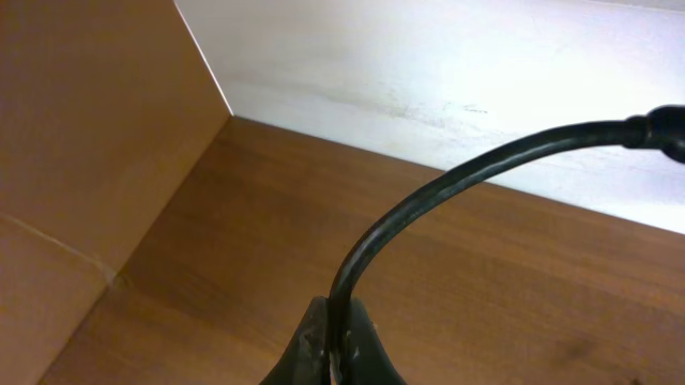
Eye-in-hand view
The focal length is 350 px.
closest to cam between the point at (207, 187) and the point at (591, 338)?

The point at (591, 338).

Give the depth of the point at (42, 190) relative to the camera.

48.7 centimeters.

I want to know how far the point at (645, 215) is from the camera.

59.5 centimeters.

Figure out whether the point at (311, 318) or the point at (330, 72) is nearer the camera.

The point at (311, 318).

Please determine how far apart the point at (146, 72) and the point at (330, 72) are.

31.6 centimeters.

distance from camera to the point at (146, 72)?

59.1 centimeters.

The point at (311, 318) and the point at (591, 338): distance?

61.8 centimeters.

